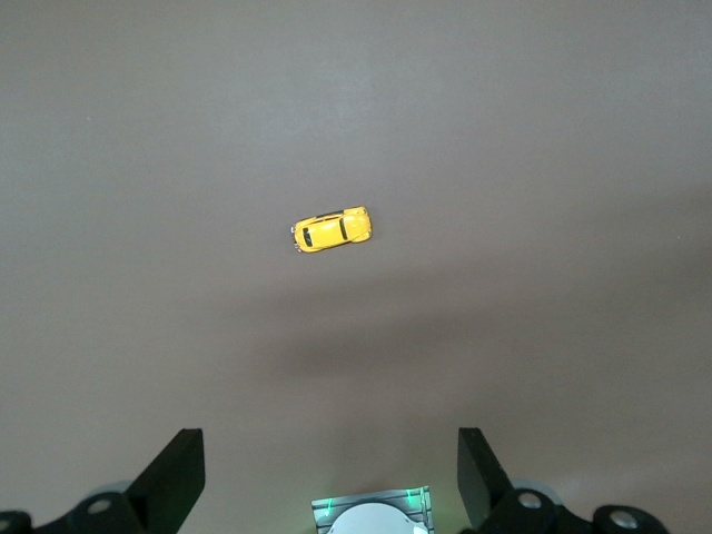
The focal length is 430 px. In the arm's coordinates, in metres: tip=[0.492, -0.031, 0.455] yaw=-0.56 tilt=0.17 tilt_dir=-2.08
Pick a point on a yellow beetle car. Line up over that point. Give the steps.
Yellow beetle car: at (335, 228)
Going straight down, the gripper lands at: (348, 237)
Error right in the picture ≈ -0.017 m
Error up in the picture ≈ 0.013 m
Picture right, in the arm's axes = (cos(yaw), sin(yaw)) = (cos(-0.56), sin(-0.56)) = (0.847, -0.531)
Picture up, in the arm's axes = (-sin(yaw), cos(yaw)) = (0.531, 0.847)
Move = error right · picture right + error up · picture up = -0.017 · (0.847, -0.531) + 0.013 · (0.531, 0.847) = (-0.007, 0.020) m
Target = tip + move = (0.492, -0.031) + (-0.007, 0.020) = (0.485, -0.011) m
Length of the move = √((-0.007)² + 0.020²) = 0.021 m
Lined up before moving (within 0.02 m)? 0.021 ≥ 0.02, so no
